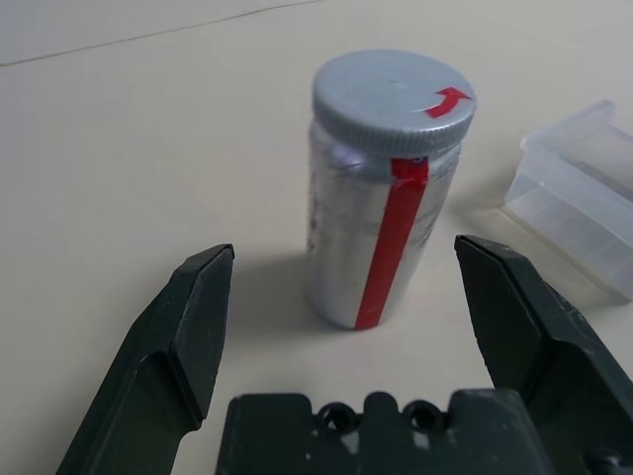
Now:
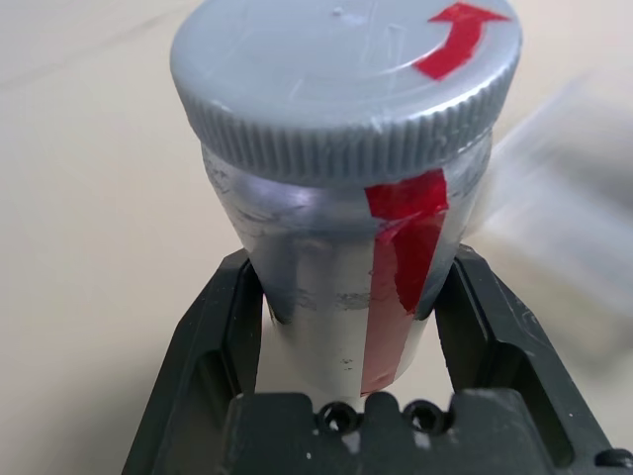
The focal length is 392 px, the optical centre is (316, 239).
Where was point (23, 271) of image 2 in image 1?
[145, 172]
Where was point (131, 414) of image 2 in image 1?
hidden
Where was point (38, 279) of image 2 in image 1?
[155, 180]
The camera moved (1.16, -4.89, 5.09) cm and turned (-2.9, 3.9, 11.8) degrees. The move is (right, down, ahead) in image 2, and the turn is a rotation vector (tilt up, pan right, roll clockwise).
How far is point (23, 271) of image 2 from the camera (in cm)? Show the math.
Same point in image 1: (145, 172)
Lens distortion: small
Corrected for the turn = (145, 172) rotated by (2.9, -3.9, -11.8) degrees = (98, 190)
Disparity in y = 190 − 271 = -81 px
Pixels from centre = 190 − 239 = -49 px
Depth = (focal length × move down − pixels from centre × move ahead) ÷ disparity = (392 × (-4.89) − (-49) × 5.09) ÷ (-81) = (-1916.88 − (-249.41)) ÷ (-81) = -1667.47 ÷ (-81) = 20.6 cm
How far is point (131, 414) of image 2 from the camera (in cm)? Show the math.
Same point in image 1: hidden, so can't triangulate
Estimated depth ≈ 15.9 cm
